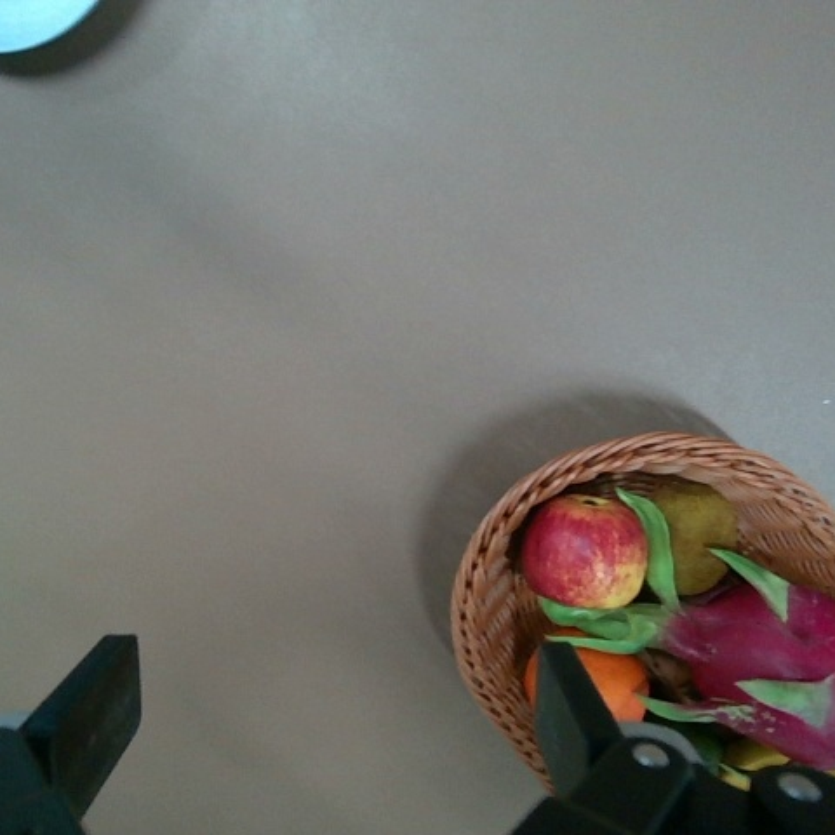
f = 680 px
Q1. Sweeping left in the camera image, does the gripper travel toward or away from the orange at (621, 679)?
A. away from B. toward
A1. A.

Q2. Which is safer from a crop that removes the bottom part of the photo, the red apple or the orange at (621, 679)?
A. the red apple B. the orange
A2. A.

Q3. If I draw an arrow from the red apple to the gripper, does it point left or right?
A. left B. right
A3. A.

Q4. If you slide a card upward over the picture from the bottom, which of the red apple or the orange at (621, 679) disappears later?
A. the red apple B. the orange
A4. A.

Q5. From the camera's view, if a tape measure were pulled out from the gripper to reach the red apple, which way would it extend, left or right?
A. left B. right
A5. B.

